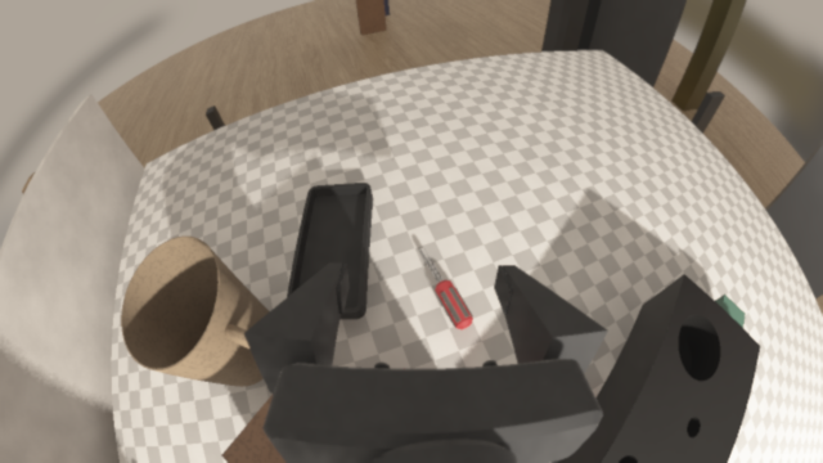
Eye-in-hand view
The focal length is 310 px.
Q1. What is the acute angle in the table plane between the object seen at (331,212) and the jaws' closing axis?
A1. approx. 90 deg

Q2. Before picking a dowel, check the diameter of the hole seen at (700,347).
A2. approx. 5.2 centimeters

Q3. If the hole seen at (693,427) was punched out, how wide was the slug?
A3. approx. 1.5 centimeters

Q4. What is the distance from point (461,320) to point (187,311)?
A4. approx. 23.0 centimeters

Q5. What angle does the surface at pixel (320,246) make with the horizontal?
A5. approx. 0 deg

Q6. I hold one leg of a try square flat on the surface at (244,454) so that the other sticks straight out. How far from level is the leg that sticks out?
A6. approx. 90 deg

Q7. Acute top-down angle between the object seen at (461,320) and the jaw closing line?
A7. approx. 65 deg

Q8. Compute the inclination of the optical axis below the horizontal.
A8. approx. 57 deg

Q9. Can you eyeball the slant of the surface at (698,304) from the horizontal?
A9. approx. 0 deg

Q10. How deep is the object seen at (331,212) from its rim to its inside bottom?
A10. approx. 1.3 centimeters

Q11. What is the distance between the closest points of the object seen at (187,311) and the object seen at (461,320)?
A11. approx. 11.9 centimeters

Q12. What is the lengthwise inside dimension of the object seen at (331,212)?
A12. approx. 12.7 centimeters

